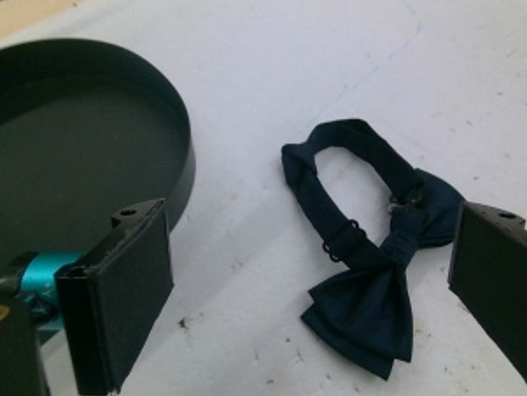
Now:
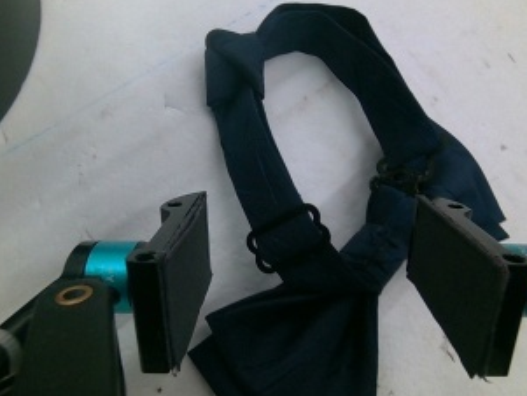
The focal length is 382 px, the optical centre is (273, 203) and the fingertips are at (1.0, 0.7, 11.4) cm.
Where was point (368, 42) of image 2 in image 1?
[369, 134]
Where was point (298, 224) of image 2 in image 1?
[348, 231]
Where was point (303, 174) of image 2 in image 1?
[348, 212]
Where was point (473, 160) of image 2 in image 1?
[452, 187]
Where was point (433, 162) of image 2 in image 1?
[421, 191]
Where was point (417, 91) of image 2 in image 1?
[407, 155]
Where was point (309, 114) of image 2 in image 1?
[345, 180]
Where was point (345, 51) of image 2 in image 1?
[358, 141]
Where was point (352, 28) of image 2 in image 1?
[359, 128]
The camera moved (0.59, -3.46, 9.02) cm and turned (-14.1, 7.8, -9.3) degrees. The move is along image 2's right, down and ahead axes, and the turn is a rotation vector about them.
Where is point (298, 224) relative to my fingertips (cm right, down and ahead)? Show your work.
Same point in image 1: (348, 231)
Lens distortion: small
Without the rotation = (348, 231) rotated by (14.1, -7.8, 9.3) degrees = (298, 144)
Shift in y = 144 − 224 = -80 px
Pixels from centre = 144 − 203 = -59 px
Depth = (focal length × move down − pixels from centre × move ahead) ÷ shift = (382 × (-3.46) − (-59) × 9.02) ÷ (-80) = (-1321.72 − (-532.18)) ÷ (-80) = -789.54 ÷ (-80) = 9.9 cm
Right of the camera = (x − centre x) × depth ÷ focal length = (298 − 273) × 9.9 ÷ 382 = 0.6 cm
Down from the camera = (y − centre y) × depth ÷ focal length = (224 − 203) × 9.9 ÷ 382 = 0.5 cm
Offset = (right, down, depth) − fingertips = (0.6, 0.5, 9.9) − (1.0, 0.7, 11.4) = (-0.4, -0.2, -1.5) cm
If I closed now, would that point be between the fingertips? yes
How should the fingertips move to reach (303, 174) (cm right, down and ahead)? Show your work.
Same point in image 1: (348, 212)
Lens distortion: small
Without the rotation = (348, 212) rotated by (14.1, -7.8, 9.3) degrees = (301, 126)
Shift in y = 126 − 174 = -48 px
Pixels from centre = 126 − 203 = -77 px
Depth = (focal length × move down − pixels from centre × move ahead) ÷ shift = (382 × (-3.46) − (-77) × 9.02) ÷ (-48) = (-1321.72 − (-694.54)) ÷ (-48) = -627.18 ÷ (-48) = 13.1 cm
Right of the camera = (x − centre x) × depth ÷ focal length = (303 − 273) × 13.1 ÷ 382 = 1.0 cm
Down from the camera = (y − centre y) × depth ÷ focal length = (174 − 203) × 13.1 ÷ 382 = -1.0 cm
Offset = (right, down, depth) − fingertips = (1.0, -1.0, 13.1) − (1.0, 0.7, 11.4) = (0.0, -1.7, 1.7) cm
If I closed now, would that point be between the fingertips? no
